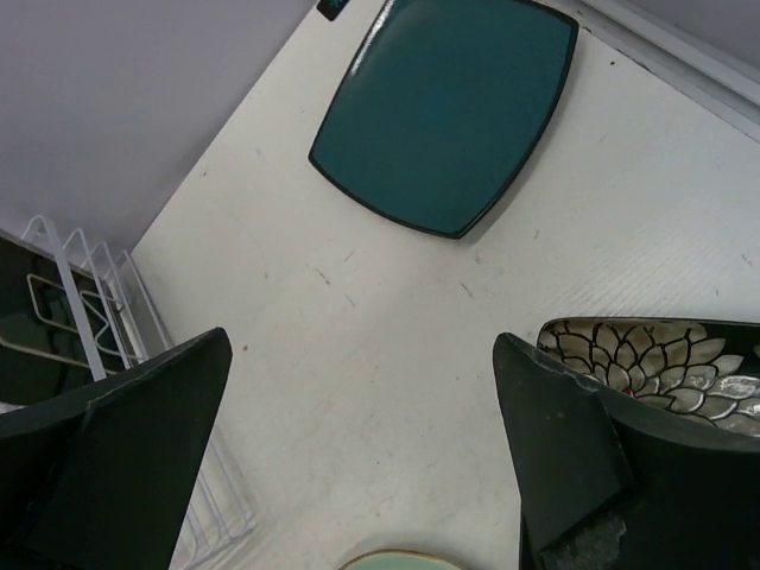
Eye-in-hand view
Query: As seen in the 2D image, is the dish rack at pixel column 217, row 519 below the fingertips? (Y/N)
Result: Y.
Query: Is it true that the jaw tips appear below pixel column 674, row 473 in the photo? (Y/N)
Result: N.
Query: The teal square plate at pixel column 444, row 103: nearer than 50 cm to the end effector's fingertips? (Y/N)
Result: Y.
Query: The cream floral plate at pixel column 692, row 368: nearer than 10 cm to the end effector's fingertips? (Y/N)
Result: N.
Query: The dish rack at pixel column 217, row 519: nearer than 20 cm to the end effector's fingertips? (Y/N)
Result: N.
